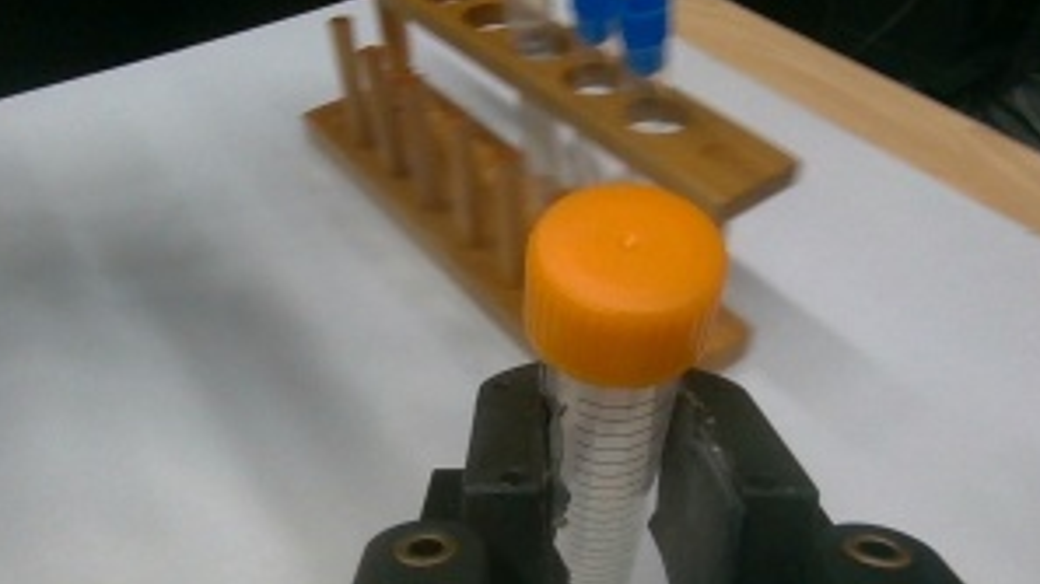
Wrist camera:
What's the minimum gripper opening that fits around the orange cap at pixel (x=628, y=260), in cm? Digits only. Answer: 1.7
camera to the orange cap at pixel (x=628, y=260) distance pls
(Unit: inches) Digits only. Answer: 2.5
